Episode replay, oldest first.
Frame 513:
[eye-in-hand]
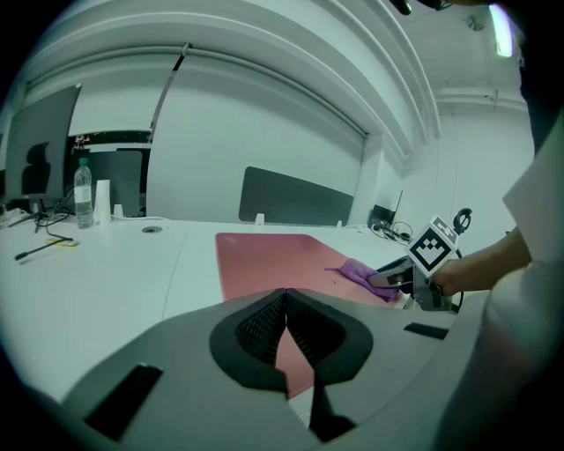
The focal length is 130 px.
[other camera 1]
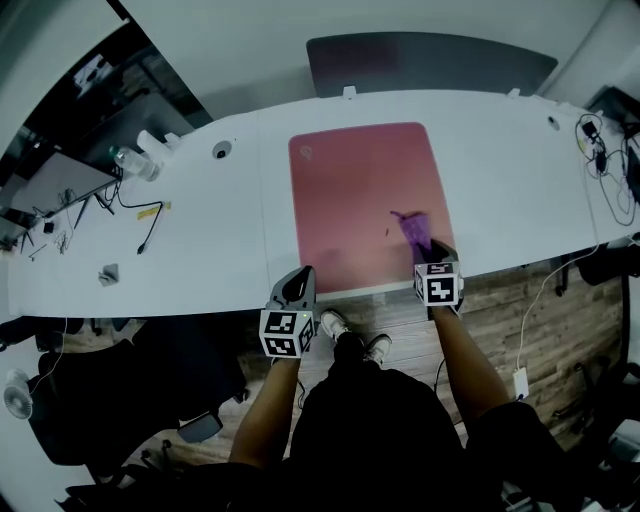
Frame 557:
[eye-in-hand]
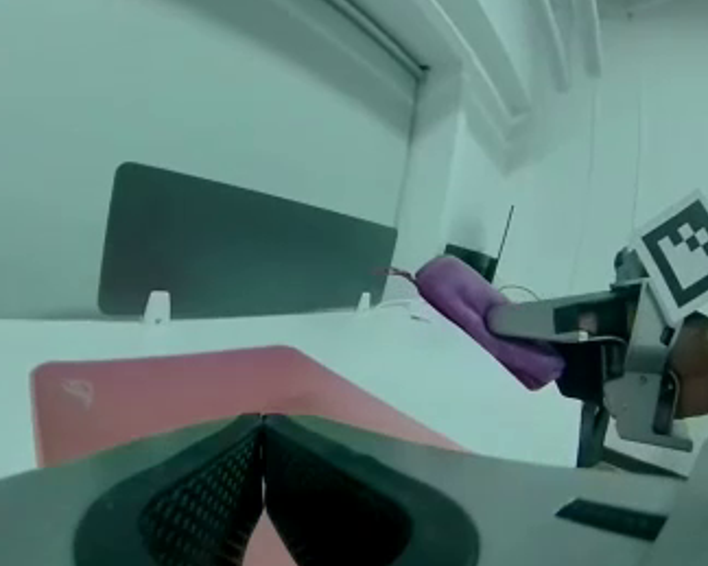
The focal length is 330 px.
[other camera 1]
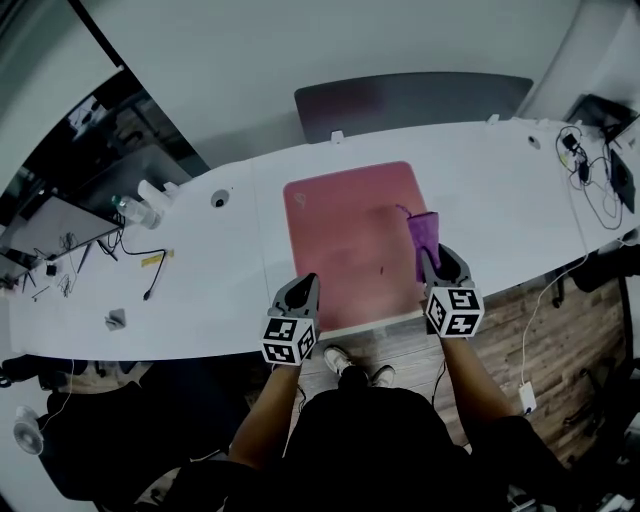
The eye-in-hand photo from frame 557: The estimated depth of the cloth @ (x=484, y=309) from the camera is 11.2 in.
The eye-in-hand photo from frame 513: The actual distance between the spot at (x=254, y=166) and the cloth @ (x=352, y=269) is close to 30.0 in.
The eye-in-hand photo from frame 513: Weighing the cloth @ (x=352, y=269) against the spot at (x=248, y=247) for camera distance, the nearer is the cloth @ (x=352, y=269).
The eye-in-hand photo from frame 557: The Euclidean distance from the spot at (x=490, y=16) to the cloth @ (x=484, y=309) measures 63.1 in.
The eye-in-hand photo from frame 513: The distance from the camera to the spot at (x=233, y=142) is 26.7 in.
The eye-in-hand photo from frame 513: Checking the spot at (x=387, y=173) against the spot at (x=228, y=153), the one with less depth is the spot at (x=228, y=153).
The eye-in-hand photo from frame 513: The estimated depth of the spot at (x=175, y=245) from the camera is 11.2 in.
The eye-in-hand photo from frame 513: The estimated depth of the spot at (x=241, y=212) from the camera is 21.8 in.
